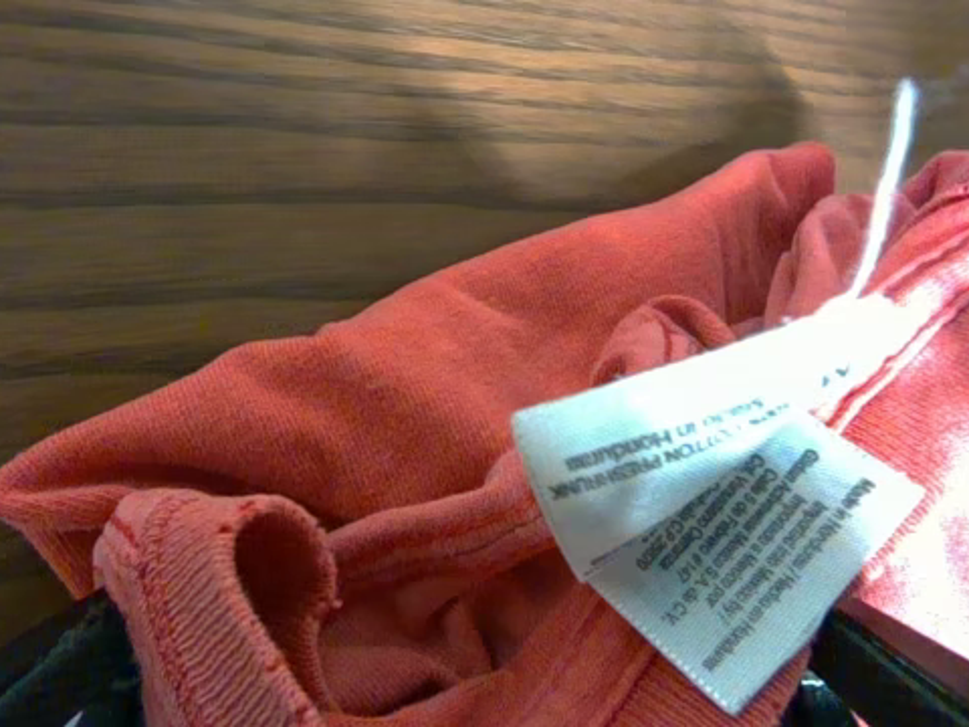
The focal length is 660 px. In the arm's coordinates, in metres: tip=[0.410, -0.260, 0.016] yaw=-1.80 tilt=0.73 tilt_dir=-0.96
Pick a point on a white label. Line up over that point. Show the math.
White label: at (788, 564)
Going straight down, the gripper lands at: (431, 583)
Gap right in the picture ≈ 0.025 m
Gap up in the picture ≈ 0.009 m
Picture right, in the arm's axes = (cos(yaw), sin(yaw)) = (cos(-1.80), sin(-1.80)) = (-0.227, -0.974)
Picture up, in the arm's axes = (-sin(yaw), cos(yaw)) = (0.974, -0.227)
Move = gap right · picture right + gap up · picture up = 0.025 · (-0.227, -0.974) + 0.009 · (0.974, -0.227) = (0.003, -0.026) m
New position = tip + move = (0.410, -0.260) + (0.003, -0.026) = (0.413, -0.286) m
Length of the move = √(0.003² + (-0.026)²) = 0.026 m
Lined up before the move (within 0.02 m)? 0.026 ≥ 0.02, so no
